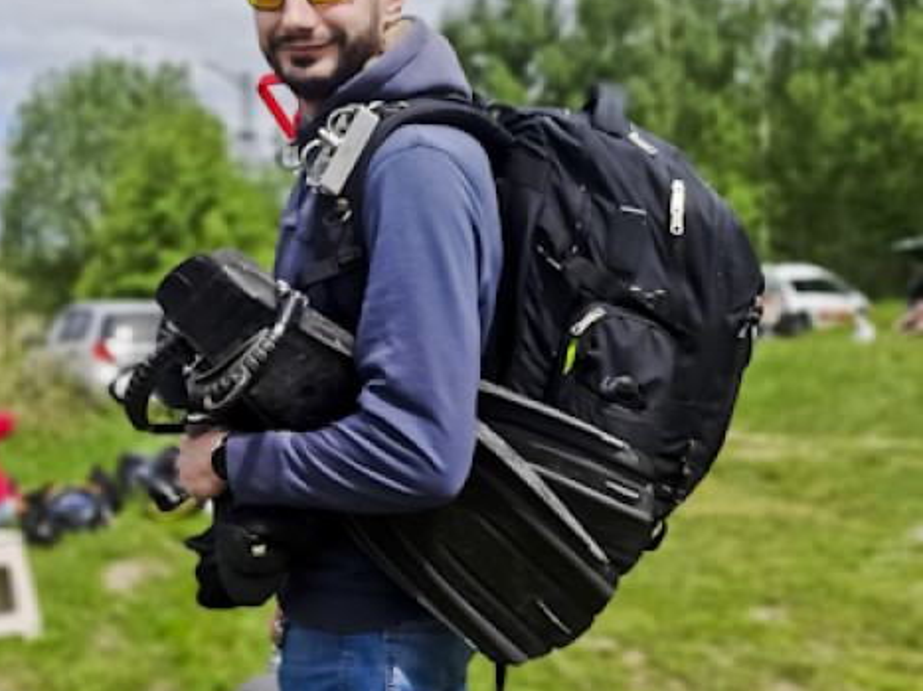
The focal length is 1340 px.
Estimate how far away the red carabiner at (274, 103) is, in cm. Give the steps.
Edge pixels: (260, 77), (295, 142)
Actual span ≈ 13.9 cm
Span in pixels = √((295 − 260)² + (142 − 77)²) = 74 px
Distance from the camera = focal length × actual span ÷ span in pixels = 1340 × 13.9 ÷ 74 = 251.7 cm
